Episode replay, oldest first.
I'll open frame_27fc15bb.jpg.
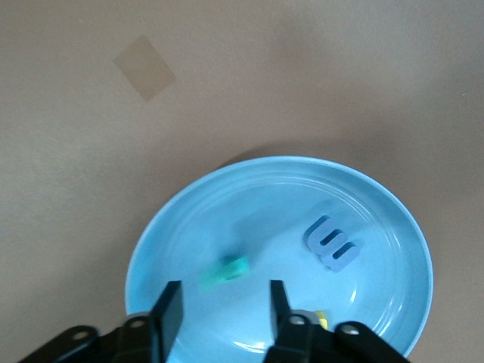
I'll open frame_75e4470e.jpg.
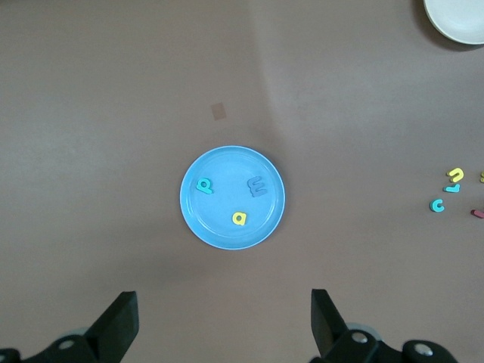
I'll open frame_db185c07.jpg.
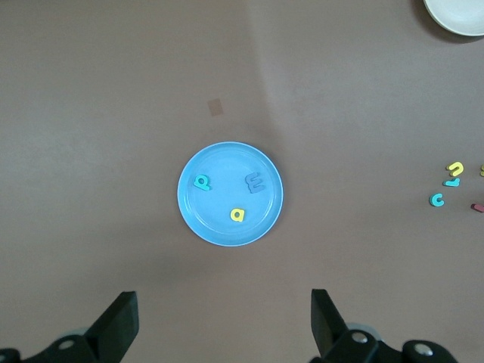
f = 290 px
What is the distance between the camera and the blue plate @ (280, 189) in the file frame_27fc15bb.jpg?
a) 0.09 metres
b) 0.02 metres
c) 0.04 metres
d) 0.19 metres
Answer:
d
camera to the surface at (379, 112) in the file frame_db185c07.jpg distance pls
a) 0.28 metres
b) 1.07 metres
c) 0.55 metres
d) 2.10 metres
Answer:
c
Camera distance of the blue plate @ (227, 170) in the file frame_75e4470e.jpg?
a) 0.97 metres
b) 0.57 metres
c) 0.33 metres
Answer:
b
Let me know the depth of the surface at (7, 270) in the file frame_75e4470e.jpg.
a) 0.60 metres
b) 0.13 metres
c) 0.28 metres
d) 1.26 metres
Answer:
a
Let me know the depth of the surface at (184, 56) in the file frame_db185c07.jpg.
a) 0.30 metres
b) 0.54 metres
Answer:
b
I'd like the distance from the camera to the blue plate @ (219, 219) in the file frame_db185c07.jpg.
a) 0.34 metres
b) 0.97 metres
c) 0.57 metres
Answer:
c
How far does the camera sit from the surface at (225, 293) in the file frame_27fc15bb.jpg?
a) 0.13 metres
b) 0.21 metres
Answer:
b
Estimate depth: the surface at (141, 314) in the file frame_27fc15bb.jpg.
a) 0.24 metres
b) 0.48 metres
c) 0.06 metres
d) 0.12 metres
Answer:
d
